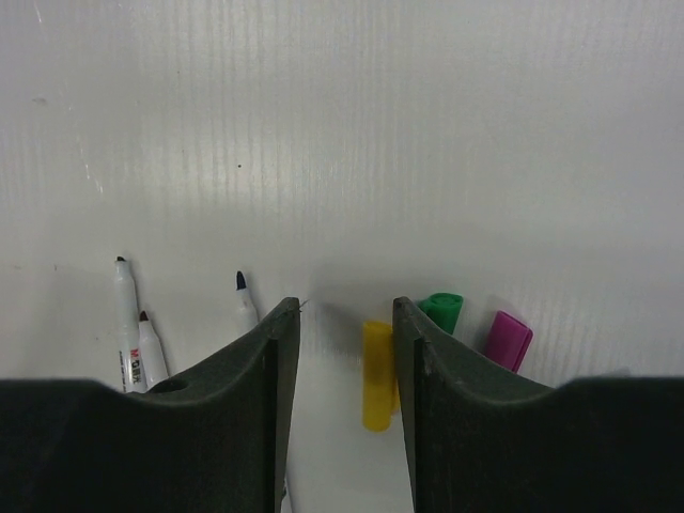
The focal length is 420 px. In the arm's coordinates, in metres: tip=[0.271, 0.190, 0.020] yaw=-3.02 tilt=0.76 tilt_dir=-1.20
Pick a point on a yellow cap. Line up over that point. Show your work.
Yellow cap: pixel (378, 350)
Spot straight below the gripper: (350, 301)
Offset right in the picture ≈ 0.011 m
Offset up in the picture ≈ -0.015 m
Picture right, in the arm's axes = (cos(yaw), sin(yaw)) = (cos(-3.02), sin(-3.02)) = (-0.993, -0.121)
Picture up, in the arm's axes = (-sin(yaw), cos(yaw)) = (0.121, -0.993)
Move = offset right · picture right + offset up · picture up = 0.011 · (-0.993, -0.121) + (-0.015) · (0.121, -0.993) = (-0.013, 0.014) m
Target = tip + move = (0.271, 0.190) + (-0.013, 0.014) = (0.258, 0.204) m
Distance to move = √((-0.013)² + 0.014²) = 0.019 m
Already lined up (within 0.02 m)? 0.019 < 0.02, so yes
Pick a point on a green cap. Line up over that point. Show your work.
Green cap: pixel (440, 307)
Spot straight below the gripper: (350, 301)
Offset right in the picture ≈ 0.032 m
Offset up in the picture ≈ 0.001 m
Picture right, in the arm's axes = (cos(yaw), sin(yaw)) = (cos(-3.02), sin(-3.02)) = (-0.993, -0.121)
Picture up, in the arm's axes = (-sin(yaw), cos(yaw)) = (0.121, -0.993)
Move = offset right · picture right + offset up · picture up = 0.032 · (-0.993, -0.121) + 0.001 · (0.121, -0.993) = (-0.032, -0.005) m
Target = tip + move = (0.271, 0.190) + (-0.032, -0.005) = (0.239, 0.185) m
Distance to move = √((-0.032)² + (-0.005)²) = 0.032 m
Already lined up (within 0.02 m)? 0.032 ≥ 0.02, so no
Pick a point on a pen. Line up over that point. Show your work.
Pen: pixel (124, 285)
Spot straight below the gripper: (350, 301)
Offset right in the picture ≈ -0.095 m
Offset up in the picture ≈ 0.003 m
Picture right, in the arm's axes = (cos(yaw), sin(yaw)) = (cos(-3.02), sin(-3.02)) = (-0.993, -0.121)
Picture up, in the arm's axes = (-sin(yaw), cos(yaw)) = (0.121, -0.993)
Move = offset right · picture right + offset up · picture up = -0.095 · (-0.993, -0.121) + 0.003 · (0.121, -0.993) = (0.095, 0.009) m
Target = tip + move = (0.271, 0.190) + (0.095, 0.009) = (0.366, 0.199) m
Distance to move = √(0.095² + 0.009²) = 0.095 m
Already lined up (within 0.02 m)? 0.095 ≥ 0.02, so no
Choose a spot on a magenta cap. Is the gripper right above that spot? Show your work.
Magenta cap: pixel (509, 339)
Spot straight below the gripper: (350, 301)
Offset right in the picture ≈ 0.055 m
Offset up in the picture ≈ -0.009 m
Picture right, in the arm's axes = (cos(yaw), sin(yaw)) = (cos(-3.02), sin(-3.02)) = (-0.993, -0.121)
Picture up, in the arm's axes = (-sin(yaw), cos(yaw)) = (0.121, -0.993)
Move = offset right · picture right + offset up · picture up = 0.055 · (-0.993, -0.121) + (-0.009) · (0.121, -0.993) = (-0.056, 0.002) m
Target = tip + move = (0.271, 0.190) + (-0.056, 0.002) = (0.215, 0.192) m
Distance to move = √((-0.056)² + 0.002²) = 0.056 m
Lined up (within 0.02 m)? 0.056 ≥ 0.02, so no
